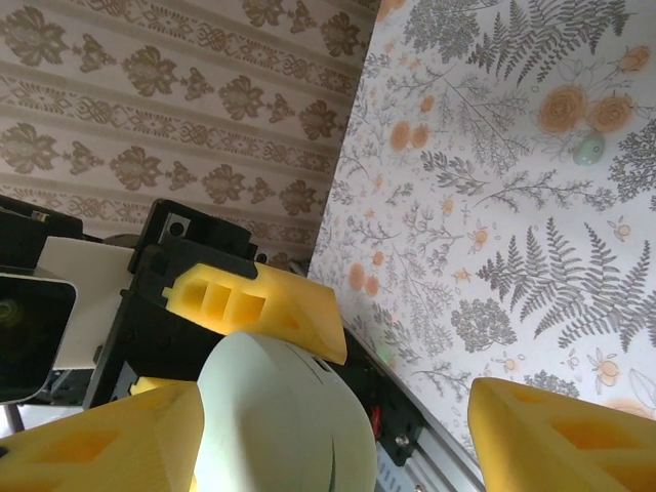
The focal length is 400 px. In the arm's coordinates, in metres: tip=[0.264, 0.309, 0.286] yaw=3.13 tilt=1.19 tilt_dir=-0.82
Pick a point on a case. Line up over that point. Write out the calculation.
Case: at (277, 420)
Where the gripper would land: (336, 398)
Offset right in the image ≈ -0.007 m
Offset up in the image ≈ -0.005 m
Image right, in the arm's axes = (cos(yaw), sin(yaw)) = (cos(3.13), sin(3.13)) = (-1.000, 0.012)
Image up, in the arm's axes = (-sin(yaw), cos(yaw)) = (-0.012, -1.000)
Move = offset right × image right + offset up × image up = -0.007 × (-1.000, 0.012) + (-0.005) × (-0.012, -1.000) = (0.007, 0.005) m
Target = tip + move = (0.264, 0.309) + (0.007, 0.005) = (0.271, 0.314) m
Distance to move = √(0.007² + 0.005²) = 0.009 m
Already lined up (within 0.02 m)? 0.009 < 0.02, so yes
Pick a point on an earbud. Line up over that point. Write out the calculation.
Earbud: at (587, 151)
Where the gripper would land: (336, 398)
Offset right in the image ≈ -0.052 m (measured in the arm's xy plane; from this camera angle, the point appears right of the landing spot)
Offset up in the image ≈ 0.167 m
Image right, in the arm's axes = (cos(yaw), sin(yaw)) = (cos(3.13), sin(3.13)) = (-1.000, 0.012)
Image up, in the arm's axes = (-sin(yaw), cos(yaw)) = (-0.012, -1.000)
Move = offset right × image right + offset up × image up = -0.052 × (-1.000, 0.012) + 0.167 × (-0.012, -1.000) = (0.050, -0.168) m
Target = tip + move = (0.264, 0.309) + (0.050, -0.168) = (0.314, 0.141) m
Distance to move = √(0.050² + (-0.168)²) = 0.175 m
Already lined up (within 0.02 m)? 0.175 ≥ 0.02, so no
